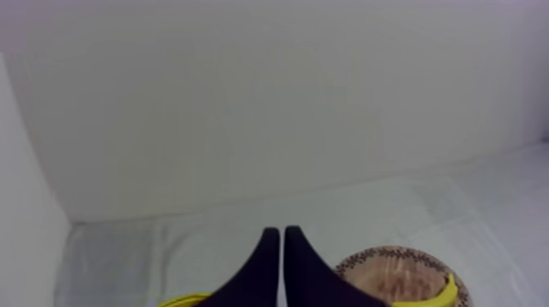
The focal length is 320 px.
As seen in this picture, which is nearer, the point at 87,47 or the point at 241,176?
the point at 87,47

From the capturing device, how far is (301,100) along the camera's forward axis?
623 millimetres

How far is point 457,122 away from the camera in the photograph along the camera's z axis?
0.73 meters

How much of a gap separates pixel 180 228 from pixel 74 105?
0.36 m

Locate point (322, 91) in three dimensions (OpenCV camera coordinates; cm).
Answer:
(9.7, -13.0, 62.4)

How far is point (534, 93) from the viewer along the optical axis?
73.5 cm

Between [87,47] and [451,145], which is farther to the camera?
[451,145]

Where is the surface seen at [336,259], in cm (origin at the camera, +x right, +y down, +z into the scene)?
(12.6, 20.9, 61.1)

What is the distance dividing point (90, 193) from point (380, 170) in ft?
2.32

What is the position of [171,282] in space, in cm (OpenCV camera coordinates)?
(-20.4, 25.3, 57.4)

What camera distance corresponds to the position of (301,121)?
2.108 feet

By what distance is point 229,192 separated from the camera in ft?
2.31

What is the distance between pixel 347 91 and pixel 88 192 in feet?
2.04

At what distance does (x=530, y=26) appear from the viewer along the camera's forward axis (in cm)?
61.2

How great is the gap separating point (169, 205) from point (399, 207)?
54.3 cm

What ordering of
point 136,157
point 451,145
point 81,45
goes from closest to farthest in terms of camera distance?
1. point 81,45
2. point 136,157
3. point 451,145

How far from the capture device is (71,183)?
0.62 m

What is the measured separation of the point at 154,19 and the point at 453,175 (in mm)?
821

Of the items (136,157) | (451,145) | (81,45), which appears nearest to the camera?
(81,45)

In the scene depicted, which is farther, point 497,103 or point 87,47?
point 497,103

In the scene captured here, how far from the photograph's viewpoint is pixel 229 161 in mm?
661

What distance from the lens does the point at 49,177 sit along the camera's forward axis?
0.59 m

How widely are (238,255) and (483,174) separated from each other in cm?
70.4
